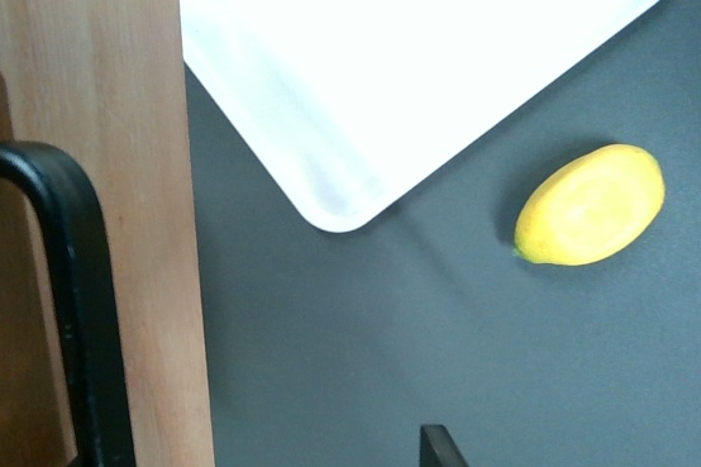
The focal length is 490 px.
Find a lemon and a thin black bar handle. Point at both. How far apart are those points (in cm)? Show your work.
Lemon: at (597, 201), depth ~ 27.0 cm
Thin black bar handle: at (58, 189), depth ~ 9.9 cm
Offset in the image plane ~ 21.5 cm
Depth offset = 27.0 - 9.9 = 17.1 cm
Total distance = sqrt(offset in the image plane**2 + depth offset**2) = sqrt(21.5**2 + 17.1**2) = 27.5 cm
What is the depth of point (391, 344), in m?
0.373
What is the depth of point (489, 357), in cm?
35.1
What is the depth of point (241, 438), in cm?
44.4
